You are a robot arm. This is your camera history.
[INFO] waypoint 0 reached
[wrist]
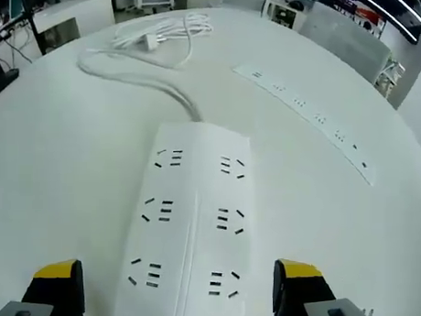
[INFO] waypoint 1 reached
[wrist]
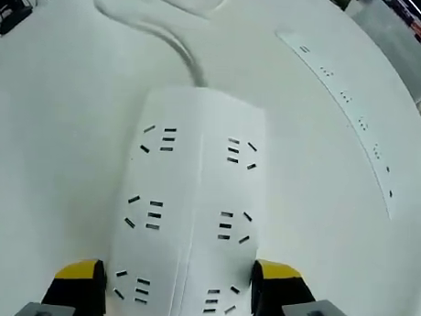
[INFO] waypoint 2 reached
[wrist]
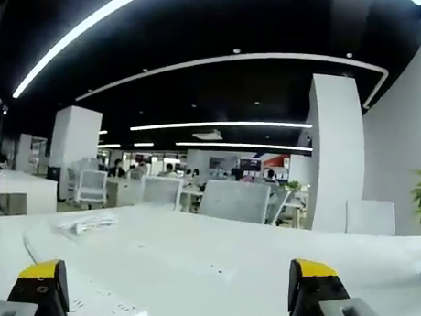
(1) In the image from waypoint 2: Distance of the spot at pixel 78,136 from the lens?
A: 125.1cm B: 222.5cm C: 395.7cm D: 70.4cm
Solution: C
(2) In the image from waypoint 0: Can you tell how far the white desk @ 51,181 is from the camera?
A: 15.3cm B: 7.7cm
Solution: A
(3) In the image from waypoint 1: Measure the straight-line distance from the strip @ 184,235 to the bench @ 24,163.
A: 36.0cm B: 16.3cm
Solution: B
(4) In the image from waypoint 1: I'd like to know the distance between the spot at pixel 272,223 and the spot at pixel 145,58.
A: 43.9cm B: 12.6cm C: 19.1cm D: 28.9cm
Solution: C
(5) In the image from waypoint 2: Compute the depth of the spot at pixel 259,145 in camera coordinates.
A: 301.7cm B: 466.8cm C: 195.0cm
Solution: B
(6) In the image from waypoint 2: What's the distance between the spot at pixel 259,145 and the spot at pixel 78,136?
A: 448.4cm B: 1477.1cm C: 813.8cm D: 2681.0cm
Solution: A
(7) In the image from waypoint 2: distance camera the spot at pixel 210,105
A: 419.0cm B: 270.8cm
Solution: A
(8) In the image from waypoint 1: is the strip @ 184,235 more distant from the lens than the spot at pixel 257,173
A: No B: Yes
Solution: A
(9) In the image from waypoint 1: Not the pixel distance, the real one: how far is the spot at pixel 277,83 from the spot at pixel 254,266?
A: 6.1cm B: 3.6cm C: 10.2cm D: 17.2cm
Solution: D
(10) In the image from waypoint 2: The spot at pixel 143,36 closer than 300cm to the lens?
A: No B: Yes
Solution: B
